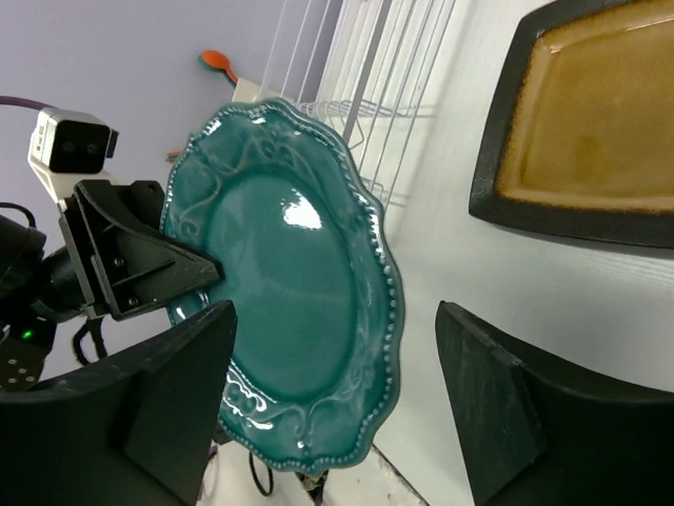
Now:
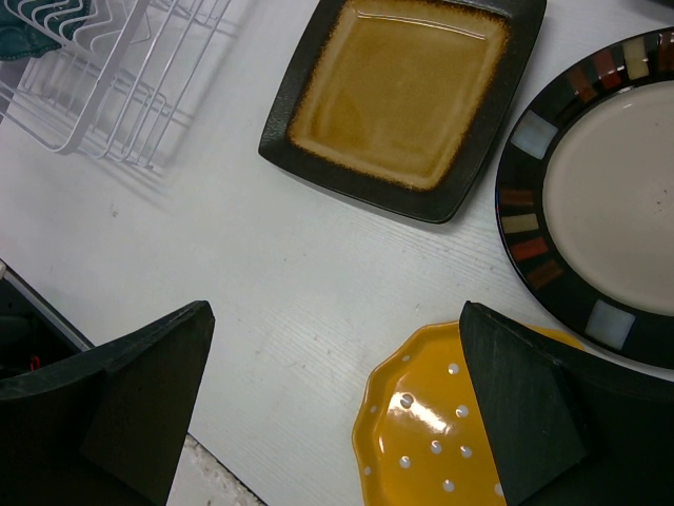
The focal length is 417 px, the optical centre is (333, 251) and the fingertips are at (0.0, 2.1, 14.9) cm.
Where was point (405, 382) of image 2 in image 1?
out of view
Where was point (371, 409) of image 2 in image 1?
out of view
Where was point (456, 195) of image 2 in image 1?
out of view
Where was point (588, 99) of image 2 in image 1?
out of view
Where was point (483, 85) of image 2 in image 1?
out of view
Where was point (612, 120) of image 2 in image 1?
out of view
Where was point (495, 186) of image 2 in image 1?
out of view
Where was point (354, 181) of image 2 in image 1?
[579, 220]
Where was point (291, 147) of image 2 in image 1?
[501, 200]
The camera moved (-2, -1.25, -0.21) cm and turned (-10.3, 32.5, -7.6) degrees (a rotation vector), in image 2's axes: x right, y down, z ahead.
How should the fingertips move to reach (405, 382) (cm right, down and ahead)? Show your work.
Match in image 1: out of view, so can't triangulate
Depth by eye ≈ 32.1 cm
Right of the camera = (x - centre x) * depth / focal length = (405 - 333) * 32.1 / 417 = 5.5 cm
Down from the camera = (y - centre y) * depth / focal length = (382 - 251) * 32.1 / 417 = 10.1 cm
From the fingertips = (right, down, depth) - fingertips = (5.5, 10.1, 32.1) - (0.0, 2.1, 14.9) = (5.5, 8.0, 17.2) cm
If I closed now, would that point be between the fingertips? no
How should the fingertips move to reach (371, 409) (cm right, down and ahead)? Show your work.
Match in image 1: out of view, so can't triangulate
Depth by eye ≈ 31.9 cm
Right of the camera = (x - centre x) * depth / focal length = (371 - 333) * 31.9 / 417 = 2.9 cm
Down from the camera = (y - centre y) * depth / focal length = (409 - 251) * 31.9 / 417 = 12.1 cm
From the fingertips = (right, down, depth) - fingertips = (2.9, 12.1, 31.9) - (0.0, 2.1, 14.9) = (2.9, 10.0, 17.0) cm
If I closed now, would that point be between the fingertips? no
